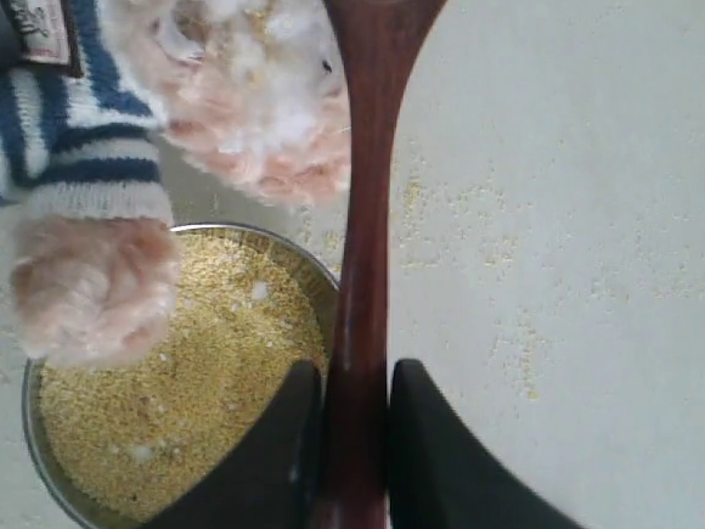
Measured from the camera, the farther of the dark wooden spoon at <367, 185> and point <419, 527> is the dark wooden spoon at <367, 185>.
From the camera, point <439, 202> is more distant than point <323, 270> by 89 mm.
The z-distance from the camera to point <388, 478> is 105 mm.
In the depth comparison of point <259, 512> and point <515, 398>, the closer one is point <259, 512>.
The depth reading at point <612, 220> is 385 mm.
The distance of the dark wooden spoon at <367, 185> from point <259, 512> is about 60 mm.
